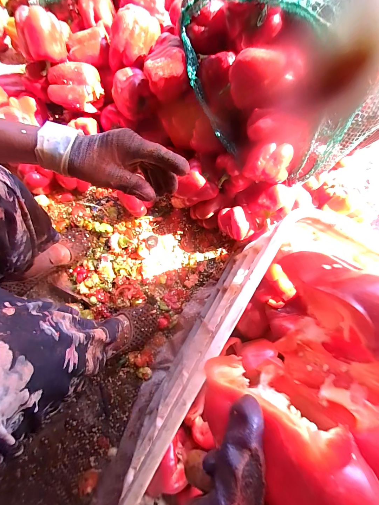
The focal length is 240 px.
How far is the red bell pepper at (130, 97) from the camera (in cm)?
56.8
